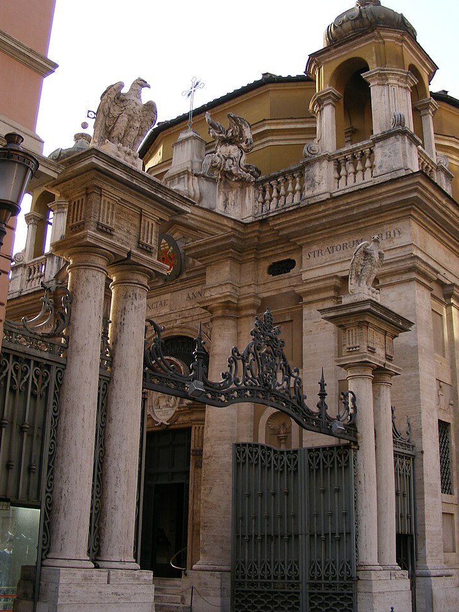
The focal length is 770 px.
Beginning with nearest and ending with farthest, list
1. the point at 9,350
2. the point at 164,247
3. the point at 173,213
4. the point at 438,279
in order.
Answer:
the point at 9,350, the point at 173,213, the point at 438,279, the point at 164,247

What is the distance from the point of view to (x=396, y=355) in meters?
12.8

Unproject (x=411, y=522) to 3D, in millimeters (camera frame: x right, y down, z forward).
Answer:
(2710, 3216, 11443)

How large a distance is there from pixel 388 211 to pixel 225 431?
16.3ft

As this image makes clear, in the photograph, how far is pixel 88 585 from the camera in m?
6.46

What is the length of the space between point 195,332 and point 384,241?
4.43 meters

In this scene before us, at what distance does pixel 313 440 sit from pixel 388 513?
311cm

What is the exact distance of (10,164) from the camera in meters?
5.41

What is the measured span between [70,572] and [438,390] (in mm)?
8530

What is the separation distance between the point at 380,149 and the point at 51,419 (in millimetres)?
9218

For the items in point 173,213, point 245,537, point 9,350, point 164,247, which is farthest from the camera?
point 164,247

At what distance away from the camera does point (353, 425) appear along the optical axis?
1011 cm

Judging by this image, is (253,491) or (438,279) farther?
(438,279)

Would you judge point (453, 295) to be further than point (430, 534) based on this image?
Yes

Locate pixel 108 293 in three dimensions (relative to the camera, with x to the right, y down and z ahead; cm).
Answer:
(-247, -25, 1575)

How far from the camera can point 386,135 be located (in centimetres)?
1394

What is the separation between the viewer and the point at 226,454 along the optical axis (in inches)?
555

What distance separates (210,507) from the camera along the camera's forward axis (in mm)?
13811

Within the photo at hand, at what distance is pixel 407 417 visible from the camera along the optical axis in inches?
487

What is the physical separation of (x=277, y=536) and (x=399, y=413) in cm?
343

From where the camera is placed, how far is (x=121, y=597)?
261 inches

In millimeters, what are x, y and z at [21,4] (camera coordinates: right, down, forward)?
(-2074, -3008, 7674)

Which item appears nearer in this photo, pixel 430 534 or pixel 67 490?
pixel 67 490
